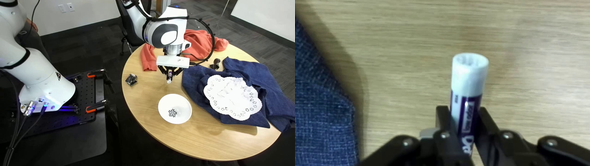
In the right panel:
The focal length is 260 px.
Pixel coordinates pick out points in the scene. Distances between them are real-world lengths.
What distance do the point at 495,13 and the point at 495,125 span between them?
3.62 inches

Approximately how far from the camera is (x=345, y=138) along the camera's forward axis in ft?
0.660

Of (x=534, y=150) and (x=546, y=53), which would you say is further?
(x=546, y=53)

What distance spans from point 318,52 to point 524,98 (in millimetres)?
160

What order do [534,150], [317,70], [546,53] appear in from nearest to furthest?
1. [534,150]
2. [317,70]
3. [546,53]

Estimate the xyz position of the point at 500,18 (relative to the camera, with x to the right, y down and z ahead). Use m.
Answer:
(0.041, -0.047, 0.199)

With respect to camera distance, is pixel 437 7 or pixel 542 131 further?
pixel 542 131

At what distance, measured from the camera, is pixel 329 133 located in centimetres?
19.9

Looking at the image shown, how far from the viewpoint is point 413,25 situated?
0.644 feet

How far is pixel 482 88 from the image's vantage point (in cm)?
14.8

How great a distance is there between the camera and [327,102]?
19.4 centimetres

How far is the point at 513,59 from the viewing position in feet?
0.672

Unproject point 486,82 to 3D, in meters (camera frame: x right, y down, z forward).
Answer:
(0.033, 0.000, 0.207)

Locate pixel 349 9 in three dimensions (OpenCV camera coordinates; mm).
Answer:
(-69, -54, 192)

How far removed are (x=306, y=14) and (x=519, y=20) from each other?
158 mm

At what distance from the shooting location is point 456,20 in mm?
198

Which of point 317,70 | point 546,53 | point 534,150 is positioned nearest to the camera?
point 534,150

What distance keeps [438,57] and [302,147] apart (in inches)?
5.17

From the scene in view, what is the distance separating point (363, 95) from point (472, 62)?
100 mm

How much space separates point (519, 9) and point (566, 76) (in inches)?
2.43

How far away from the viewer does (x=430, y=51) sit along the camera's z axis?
0.200 m

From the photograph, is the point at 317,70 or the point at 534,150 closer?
the point at 534,150

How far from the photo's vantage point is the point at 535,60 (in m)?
0.206
